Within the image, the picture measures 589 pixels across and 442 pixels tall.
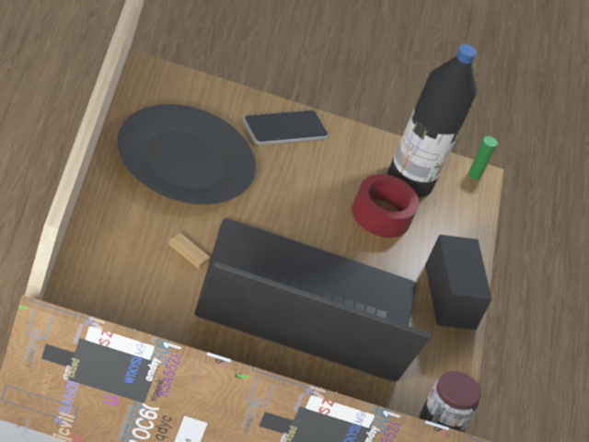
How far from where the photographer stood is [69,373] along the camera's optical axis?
2.985 meters

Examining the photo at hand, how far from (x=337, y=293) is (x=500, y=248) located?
147.9 cm

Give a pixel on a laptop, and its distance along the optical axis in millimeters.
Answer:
(308,311), 3140 millimeters

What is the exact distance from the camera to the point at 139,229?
3384 mm

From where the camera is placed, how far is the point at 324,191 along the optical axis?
3.579m

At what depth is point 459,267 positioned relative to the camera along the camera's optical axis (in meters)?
3.420

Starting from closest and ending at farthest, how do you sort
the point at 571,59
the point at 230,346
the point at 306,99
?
the point at 230,346 < the point at 306,99 < the point at 571,59

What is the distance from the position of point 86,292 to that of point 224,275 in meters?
0.270

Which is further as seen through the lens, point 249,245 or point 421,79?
point 421,79

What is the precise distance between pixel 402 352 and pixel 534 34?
242.0 cm

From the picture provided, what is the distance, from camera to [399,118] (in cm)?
504.6

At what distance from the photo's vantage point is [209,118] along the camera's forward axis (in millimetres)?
3603

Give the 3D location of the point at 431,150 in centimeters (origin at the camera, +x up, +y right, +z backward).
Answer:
(12.2, 23.7, -355.5)

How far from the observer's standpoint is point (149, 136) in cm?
354.3

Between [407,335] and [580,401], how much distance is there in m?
1.498

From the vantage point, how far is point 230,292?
315.6 centimetres

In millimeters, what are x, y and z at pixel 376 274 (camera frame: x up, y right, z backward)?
(-91, 139, -3450)

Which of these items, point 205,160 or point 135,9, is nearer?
point 135,9
